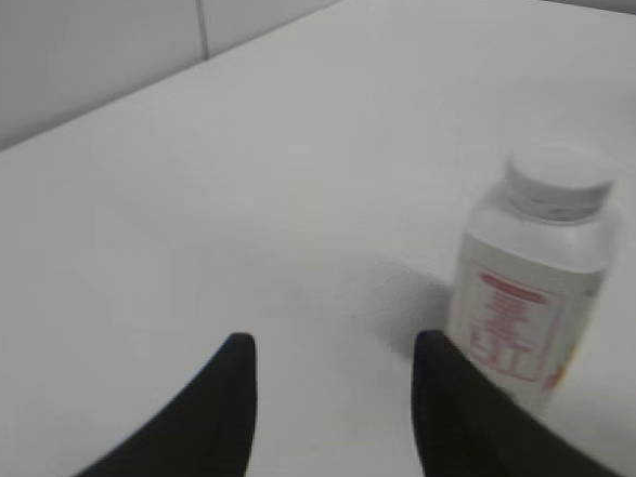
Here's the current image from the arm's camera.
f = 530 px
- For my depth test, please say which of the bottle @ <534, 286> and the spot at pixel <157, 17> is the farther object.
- The spot at pixel <157, 17>.
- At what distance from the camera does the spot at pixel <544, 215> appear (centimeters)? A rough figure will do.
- 20 centimeters.
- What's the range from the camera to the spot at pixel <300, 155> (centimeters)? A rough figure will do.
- 43 centimeters.
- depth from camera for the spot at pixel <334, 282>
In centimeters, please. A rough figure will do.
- 32 centimeters.
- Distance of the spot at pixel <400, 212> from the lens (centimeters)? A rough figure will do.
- 37 centimeters.
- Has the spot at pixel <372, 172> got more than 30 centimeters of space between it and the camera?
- Yes.
